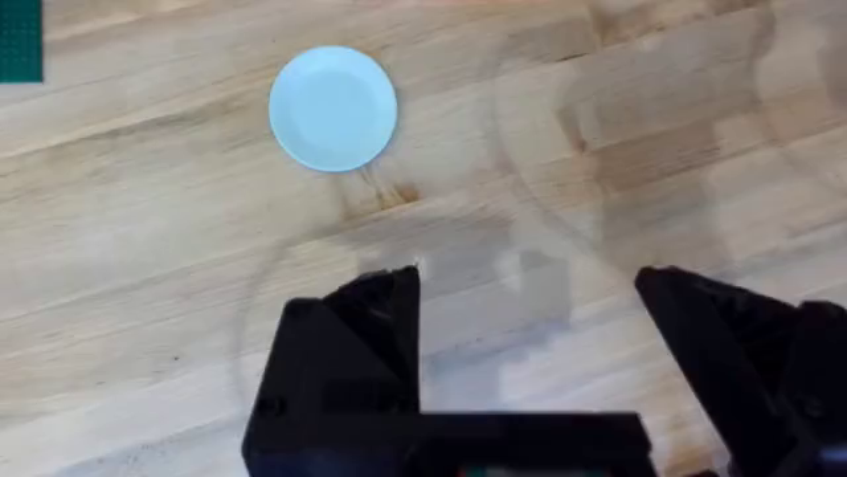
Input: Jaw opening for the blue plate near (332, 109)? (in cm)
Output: Approx. 11.6 cm.
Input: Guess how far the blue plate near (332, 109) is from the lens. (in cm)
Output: Approx. 44.0 cm.
